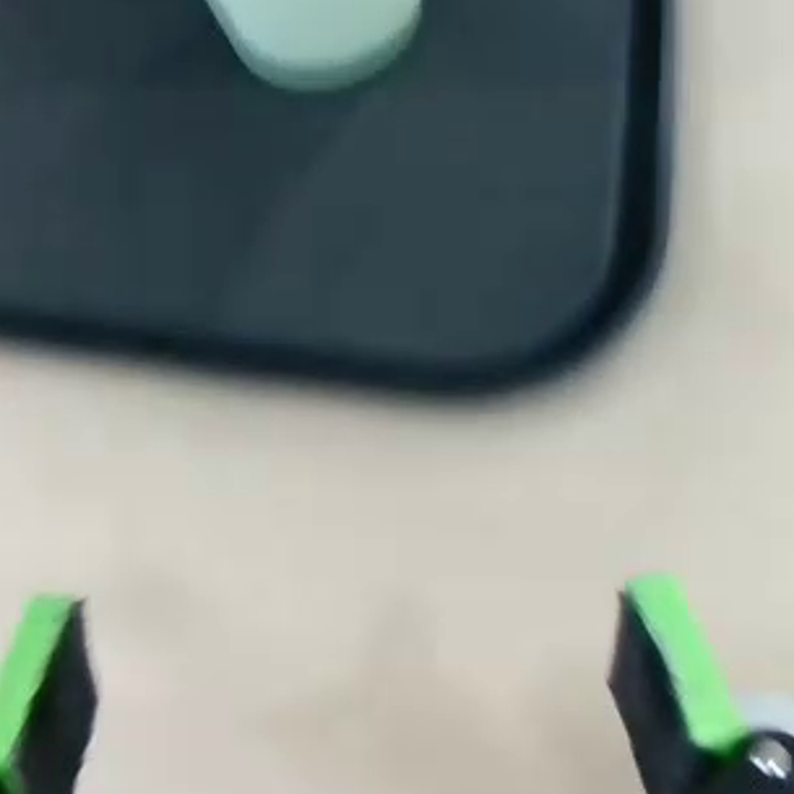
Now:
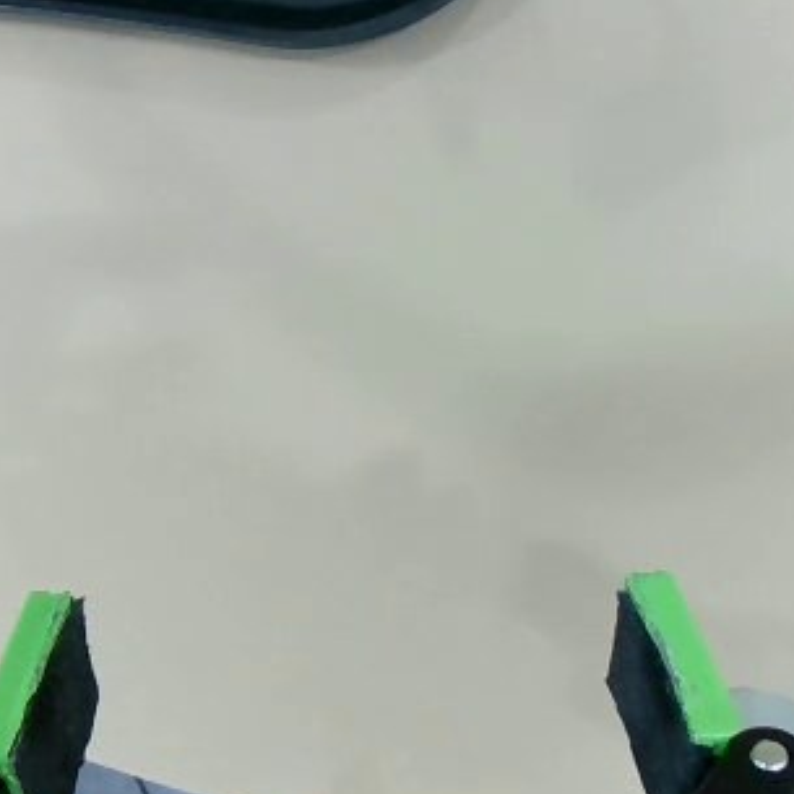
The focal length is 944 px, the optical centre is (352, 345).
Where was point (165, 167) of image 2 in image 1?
[302, 523]
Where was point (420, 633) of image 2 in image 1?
out of view
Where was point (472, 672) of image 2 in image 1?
out of view
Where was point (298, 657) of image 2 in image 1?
out of view
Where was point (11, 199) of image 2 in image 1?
[146, 551]
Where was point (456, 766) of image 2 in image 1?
out of view
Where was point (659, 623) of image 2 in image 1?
on the gripper
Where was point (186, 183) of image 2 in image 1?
[324, 538]
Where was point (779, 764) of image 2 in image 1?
on the gripper
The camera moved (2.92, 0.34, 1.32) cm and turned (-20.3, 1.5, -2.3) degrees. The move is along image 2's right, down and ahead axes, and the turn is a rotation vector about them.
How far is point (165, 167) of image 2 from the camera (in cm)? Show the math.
In image 1: (302, 523)
Lens distortion: small
Corrected for the turn = (302, 523) rotated by (20.3, -1.5, 2.3) degrees = (277, 182)
Shift in x = 277 - 165 = 112 px
Pixels from centre = 277 - 352 = -75 px
Depth = (focal length * move right - pixels from centre * move ahead) / shift = (944 * 2.92 - (-75) * 1.32) / 112 = (2756.48 - (-99)) / 112 = 2855.48 / 112 = 25.5 cm
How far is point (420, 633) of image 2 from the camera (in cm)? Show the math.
In image 1: out of view, so can't triangulate
Depth by eye: about 24.2 cm
